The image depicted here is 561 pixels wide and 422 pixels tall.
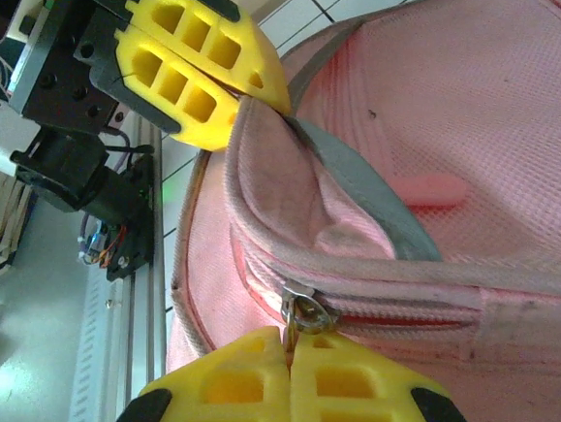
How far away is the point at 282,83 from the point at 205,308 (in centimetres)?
8.9

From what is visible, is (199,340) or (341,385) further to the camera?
(199,340)

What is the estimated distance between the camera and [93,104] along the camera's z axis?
0.168 m

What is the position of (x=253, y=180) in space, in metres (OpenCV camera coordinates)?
(-0.008, -0.008, 0.106)

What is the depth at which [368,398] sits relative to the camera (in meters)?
0.070

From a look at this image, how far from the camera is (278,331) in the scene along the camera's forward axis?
8.6 cm

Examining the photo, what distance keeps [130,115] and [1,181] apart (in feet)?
0.890

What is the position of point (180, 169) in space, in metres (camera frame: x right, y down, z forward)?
(-0.132, -0.055, 0.505)

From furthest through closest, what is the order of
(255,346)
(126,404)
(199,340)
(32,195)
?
1. (32,195)
2. (126,404)
3. (199,340)
4. (255,346)

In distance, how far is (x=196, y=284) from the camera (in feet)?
0.453

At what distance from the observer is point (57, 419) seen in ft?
1.289

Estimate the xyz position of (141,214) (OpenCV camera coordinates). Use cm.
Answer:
(-17.4, 0.5, 47.9)

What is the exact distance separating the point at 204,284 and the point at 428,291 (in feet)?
0.260

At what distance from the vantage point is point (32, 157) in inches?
15.45

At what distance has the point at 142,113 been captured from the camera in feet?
0.466

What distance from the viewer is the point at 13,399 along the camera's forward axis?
0.457 m

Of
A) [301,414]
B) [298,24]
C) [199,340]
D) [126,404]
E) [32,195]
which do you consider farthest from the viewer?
[32,195]

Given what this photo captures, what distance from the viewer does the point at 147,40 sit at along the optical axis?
0.137 meters

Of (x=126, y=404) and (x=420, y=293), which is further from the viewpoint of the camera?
(x=126, y=404)

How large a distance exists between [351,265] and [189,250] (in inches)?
3.14

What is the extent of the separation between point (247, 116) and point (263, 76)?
21 mm

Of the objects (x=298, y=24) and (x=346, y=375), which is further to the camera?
(x=298, y=24)

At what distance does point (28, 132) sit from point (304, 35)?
348mm
